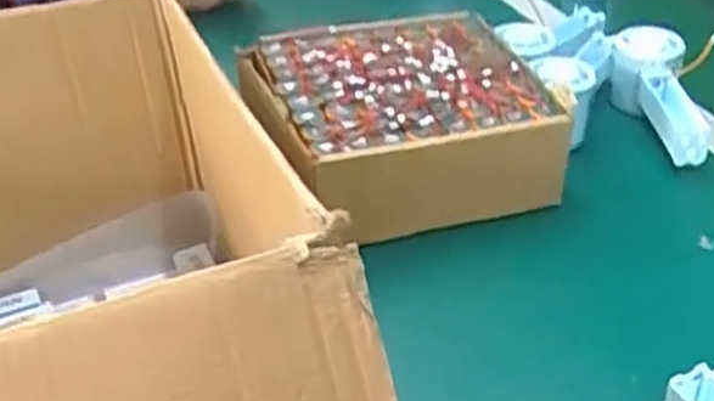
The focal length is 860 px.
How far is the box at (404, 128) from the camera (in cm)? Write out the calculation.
Edges: (249, 109), (572, 109)
Physical span ~ 23.7 cm
Span in the image = 572 - 249 = 323 px
Depth = focal length * physical span / span in the image = 860 * 23.7 / 323 = 63.1 cm
